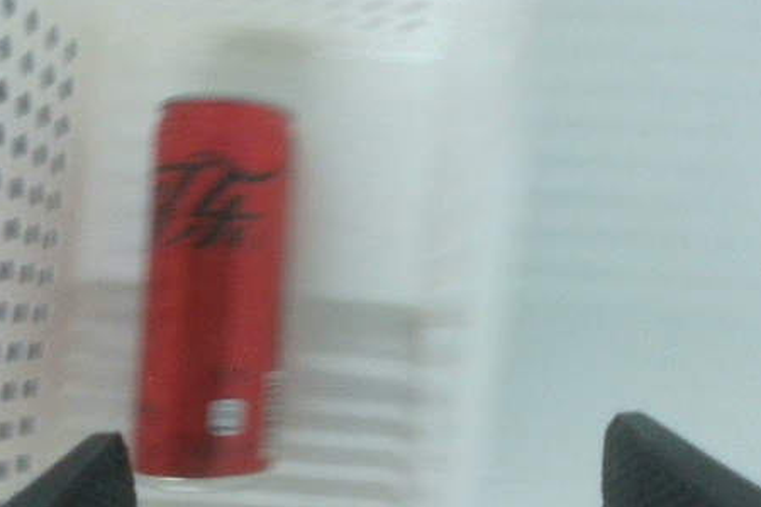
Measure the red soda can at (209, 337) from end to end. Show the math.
Physical span ≈ 12.7 cm
Endpoints: (200, 476), (227, 101)
Span in pixels = √((227 - 200)² + (476 - 101)²) = 376 px
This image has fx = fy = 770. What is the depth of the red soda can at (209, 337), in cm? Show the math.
Distance from the camera = focal length × physical span / span in pixels = 770 × 12.7 / 376 = 26.0 cm
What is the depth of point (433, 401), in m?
0.326
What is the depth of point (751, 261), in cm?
33.1
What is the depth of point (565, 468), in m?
0.328
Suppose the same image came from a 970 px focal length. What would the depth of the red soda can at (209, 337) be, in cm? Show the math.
Distance from the camera = focal length × physical span / span in pixels = 970 × 12.7 / 376 = 32.8 cm
